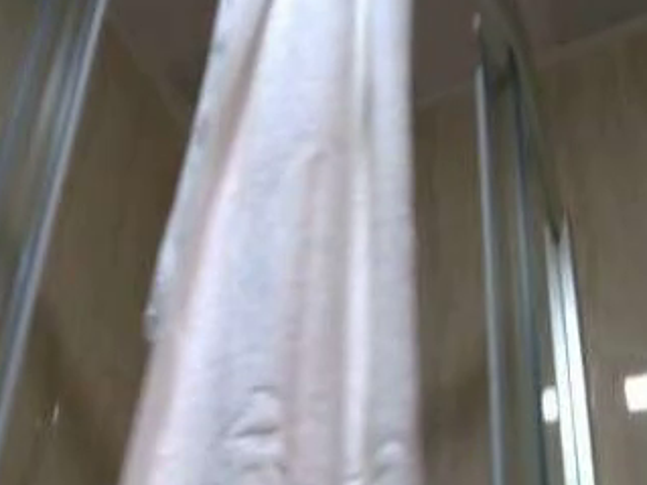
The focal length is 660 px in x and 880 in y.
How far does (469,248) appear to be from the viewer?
139.2 cm

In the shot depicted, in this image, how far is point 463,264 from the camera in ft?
4.532

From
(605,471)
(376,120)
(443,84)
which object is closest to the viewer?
(376,120)

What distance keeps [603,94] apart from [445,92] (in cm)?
32.5

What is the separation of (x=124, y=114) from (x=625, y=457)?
1.140m

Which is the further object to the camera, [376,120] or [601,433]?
[601,433]

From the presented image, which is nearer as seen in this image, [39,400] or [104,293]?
[39,400]

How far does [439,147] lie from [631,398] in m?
0.583

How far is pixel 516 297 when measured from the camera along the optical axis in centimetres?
84.7

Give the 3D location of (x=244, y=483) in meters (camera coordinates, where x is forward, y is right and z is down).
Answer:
(0.382, -0.047, 0.107)

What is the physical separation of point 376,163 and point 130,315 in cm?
97.6

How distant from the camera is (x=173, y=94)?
5.292 feet

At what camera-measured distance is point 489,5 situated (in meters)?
0.973

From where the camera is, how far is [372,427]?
43.9cm

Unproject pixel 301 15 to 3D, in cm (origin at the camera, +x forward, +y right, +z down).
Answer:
(61.1, -2.2, -15.3)

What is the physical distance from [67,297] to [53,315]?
0.059m

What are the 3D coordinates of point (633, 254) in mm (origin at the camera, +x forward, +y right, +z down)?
(1246, 553, 19)

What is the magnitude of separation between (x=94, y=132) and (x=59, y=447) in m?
0.511

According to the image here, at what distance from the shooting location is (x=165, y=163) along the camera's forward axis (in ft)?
5.262

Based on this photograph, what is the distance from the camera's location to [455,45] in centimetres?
146.7

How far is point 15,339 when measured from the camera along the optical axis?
576 mm

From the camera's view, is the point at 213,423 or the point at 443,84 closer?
the point at 213,423

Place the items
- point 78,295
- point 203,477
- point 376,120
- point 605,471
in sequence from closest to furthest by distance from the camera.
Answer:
1. point 203,477
2. point 376,120
3. point 605,471
4. point 78,295
